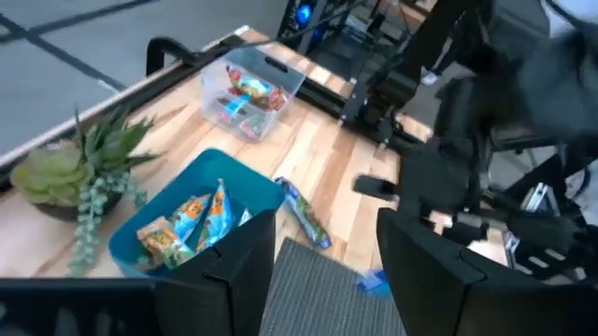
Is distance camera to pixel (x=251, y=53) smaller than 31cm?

no

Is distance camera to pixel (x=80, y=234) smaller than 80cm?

yes

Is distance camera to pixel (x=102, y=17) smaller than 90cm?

no

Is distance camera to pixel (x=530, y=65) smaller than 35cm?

yes

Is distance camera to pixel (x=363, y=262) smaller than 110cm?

yes

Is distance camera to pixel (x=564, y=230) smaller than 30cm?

yes

